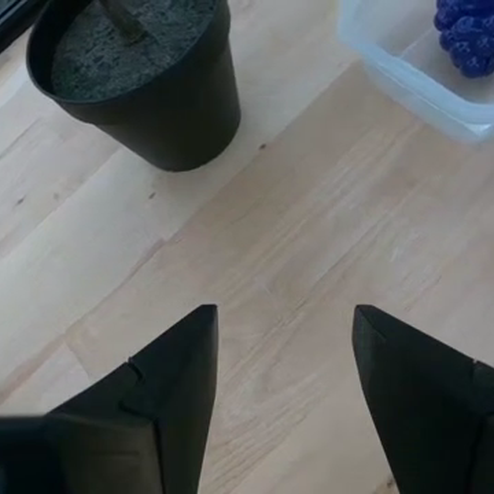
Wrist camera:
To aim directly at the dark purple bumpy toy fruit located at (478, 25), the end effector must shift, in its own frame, up.
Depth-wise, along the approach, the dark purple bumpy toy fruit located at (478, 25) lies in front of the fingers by 18.0 centimeters.
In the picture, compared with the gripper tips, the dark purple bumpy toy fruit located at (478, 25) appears higher.
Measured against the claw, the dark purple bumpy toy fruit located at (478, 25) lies right.
